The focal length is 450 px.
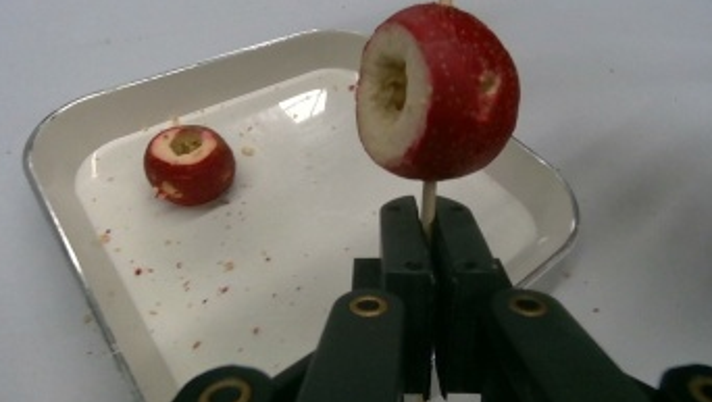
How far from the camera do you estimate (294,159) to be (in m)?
0.18

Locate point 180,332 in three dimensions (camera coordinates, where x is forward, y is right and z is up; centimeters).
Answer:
(13.1, -5.1, -3.8)

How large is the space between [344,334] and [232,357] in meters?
0.08

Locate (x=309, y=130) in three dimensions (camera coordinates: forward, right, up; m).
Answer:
(0.193, -0.020, 0.030)

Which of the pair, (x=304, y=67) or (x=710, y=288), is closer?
(x=710, y=288)

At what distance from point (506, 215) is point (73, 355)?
0.484ft

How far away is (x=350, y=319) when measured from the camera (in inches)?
2.61

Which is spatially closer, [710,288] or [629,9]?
[710,288]

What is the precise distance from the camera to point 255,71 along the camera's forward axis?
20.4cm

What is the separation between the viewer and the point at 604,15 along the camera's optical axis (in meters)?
0.30

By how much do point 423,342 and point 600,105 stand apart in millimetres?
206

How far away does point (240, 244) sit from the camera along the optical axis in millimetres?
152

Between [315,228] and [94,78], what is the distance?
0.431 feet

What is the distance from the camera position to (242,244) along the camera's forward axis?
6.00 inches

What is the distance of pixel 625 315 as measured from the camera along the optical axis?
14.9 cm

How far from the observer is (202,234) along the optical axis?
0.504 ft

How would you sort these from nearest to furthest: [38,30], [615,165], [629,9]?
[615,165] → [38,30] → [629,9]
